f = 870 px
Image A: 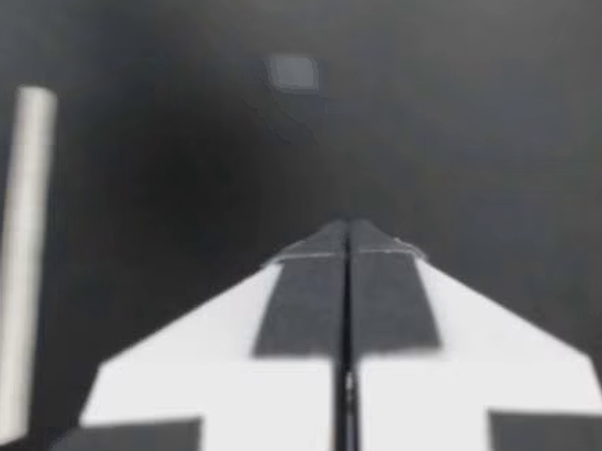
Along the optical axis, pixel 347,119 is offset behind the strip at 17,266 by 0.049 m.
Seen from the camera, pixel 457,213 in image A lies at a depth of 0.339 m.
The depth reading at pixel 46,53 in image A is 0.354 m.
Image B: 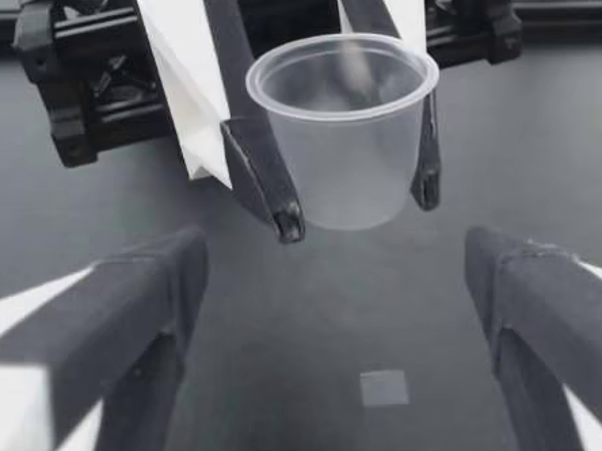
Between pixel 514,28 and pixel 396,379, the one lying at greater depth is pixel 396,379.
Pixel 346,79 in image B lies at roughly 0.192 m from the camera.
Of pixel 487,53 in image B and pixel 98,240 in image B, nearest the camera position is pixel 487,53 in image B.
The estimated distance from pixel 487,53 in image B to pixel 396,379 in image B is 0.147 m.
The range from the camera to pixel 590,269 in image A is 0.333 m.
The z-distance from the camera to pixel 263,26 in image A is 0.376 m.
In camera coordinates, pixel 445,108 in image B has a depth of 0.509 m.
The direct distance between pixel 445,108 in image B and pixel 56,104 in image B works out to 0.317 m.
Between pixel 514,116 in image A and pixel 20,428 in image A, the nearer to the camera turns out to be pixel 20,428 in image A.
